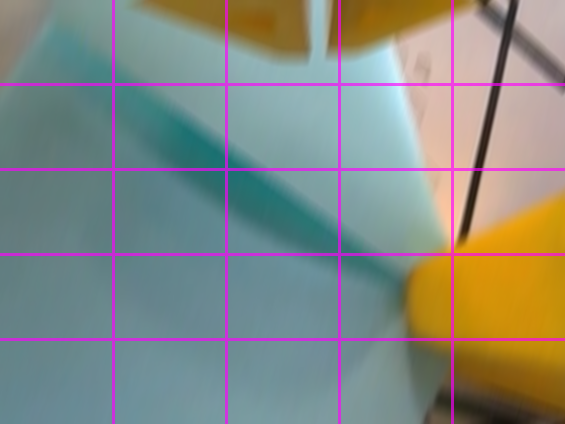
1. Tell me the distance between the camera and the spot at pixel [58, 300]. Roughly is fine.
about 4 inches
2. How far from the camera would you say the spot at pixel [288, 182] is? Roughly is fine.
about 5 inches
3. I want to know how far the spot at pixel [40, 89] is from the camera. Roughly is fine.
about 4 inches
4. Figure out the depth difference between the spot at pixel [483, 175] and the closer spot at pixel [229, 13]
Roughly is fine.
about 4 inches
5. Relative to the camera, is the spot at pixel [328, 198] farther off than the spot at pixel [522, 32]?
no
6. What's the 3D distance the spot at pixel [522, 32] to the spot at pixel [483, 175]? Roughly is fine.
about 2 inches
